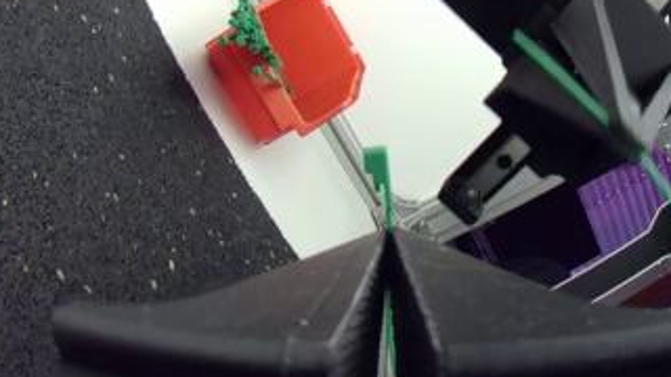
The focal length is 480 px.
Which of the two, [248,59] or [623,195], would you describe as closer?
[248,59]

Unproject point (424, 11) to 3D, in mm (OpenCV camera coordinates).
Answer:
(144, -289, 732)

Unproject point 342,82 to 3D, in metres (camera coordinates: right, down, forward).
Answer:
(0.009, -0.135, 0.599)

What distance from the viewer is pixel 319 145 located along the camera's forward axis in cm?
75.3

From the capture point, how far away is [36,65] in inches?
9.70

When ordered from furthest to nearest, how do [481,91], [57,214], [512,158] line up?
1. [481,91]
2. [57,214]
3. [512,158]

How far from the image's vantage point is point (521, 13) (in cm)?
17.9

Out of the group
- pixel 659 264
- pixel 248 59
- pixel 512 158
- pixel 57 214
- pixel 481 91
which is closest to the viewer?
pixel 512 158

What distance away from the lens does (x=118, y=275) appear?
0.253 meters

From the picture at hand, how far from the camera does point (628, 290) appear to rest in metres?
0.410

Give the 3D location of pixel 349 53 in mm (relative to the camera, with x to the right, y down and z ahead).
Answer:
(18, -190, 653)

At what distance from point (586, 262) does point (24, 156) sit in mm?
2178

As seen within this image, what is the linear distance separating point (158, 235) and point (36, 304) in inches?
4.58

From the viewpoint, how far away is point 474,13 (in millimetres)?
186

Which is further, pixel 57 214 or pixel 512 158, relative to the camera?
pixel 57 214

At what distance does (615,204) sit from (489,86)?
2.323 meters

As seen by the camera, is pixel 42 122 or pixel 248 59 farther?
pixel 248 59

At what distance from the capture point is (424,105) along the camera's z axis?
31.28 inches

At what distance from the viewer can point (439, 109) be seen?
794mm

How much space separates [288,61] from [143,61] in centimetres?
32.5

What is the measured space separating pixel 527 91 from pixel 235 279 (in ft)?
0.914

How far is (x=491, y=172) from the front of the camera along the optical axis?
19.2 centimetres

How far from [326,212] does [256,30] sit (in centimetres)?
31.4
